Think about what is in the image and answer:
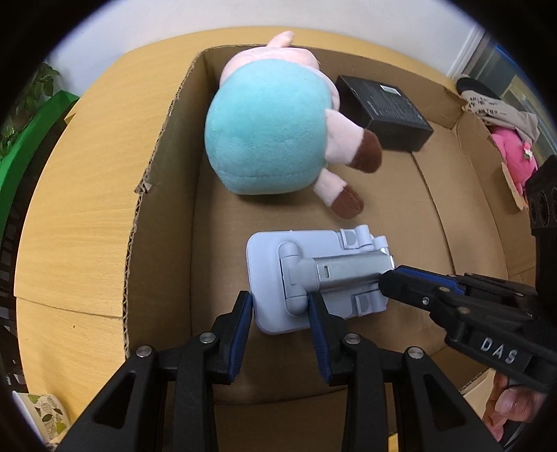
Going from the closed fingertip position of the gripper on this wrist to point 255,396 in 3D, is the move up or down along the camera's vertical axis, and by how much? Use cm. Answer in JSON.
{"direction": "down", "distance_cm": 7.9}

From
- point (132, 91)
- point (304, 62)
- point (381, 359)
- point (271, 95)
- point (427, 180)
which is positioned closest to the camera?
point (381, 359)

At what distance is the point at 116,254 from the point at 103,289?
0.116ft

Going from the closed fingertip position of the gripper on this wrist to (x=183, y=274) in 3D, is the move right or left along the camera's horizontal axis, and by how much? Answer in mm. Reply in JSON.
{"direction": "left", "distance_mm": 63}

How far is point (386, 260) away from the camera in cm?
13.6

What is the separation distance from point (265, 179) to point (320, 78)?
82 millimetres

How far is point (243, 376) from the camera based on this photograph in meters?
0.13

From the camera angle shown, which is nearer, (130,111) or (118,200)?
(118,200)

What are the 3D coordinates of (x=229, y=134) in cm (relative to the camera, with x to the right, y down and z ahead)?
(-2.9, -6.2, 11.2)

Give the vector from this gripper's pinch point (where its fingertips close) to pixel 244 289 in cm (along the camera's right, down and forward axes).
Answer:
(-2.5, 0.1, 2.0)

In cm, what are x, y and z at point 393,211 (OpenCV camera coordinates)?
(11.0, -2.7, 18.5)

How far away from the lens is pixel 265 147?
0.372 feet

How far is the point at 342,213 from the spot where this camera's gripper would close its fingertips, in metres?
0.07

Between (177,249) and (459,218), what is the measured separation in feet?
0.97

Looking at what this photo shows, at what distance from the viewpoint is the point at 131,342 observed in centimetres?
6.1

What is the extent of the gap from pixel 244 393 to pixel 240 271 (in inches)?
3.67

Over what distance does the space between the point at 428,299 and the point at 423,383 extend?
55 mm

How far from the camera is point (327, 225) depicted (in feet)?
0.56

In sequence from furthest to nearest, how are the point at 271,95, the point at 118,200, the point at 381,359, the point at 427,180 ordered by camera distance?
the point at 427,180
the point at 118,200
the point at 271,95
the point at 381,359

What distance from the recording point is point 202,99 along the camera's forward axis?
0.17m

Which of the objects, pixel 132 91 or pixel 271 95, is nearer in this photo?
pixel 271 95

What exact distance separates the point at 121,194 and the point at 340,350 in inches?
9.02

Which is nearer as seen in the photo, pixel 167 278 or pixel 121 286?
pixel 167 278

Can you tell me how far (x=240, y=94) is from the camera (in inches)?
4.23

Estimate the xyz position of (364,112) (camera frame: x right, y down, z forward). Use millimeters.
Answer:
(88, -132, 182)

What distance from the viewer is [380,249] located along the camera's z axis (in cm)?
14.4

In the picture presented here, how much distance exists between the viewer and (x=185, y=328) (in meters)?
0.12
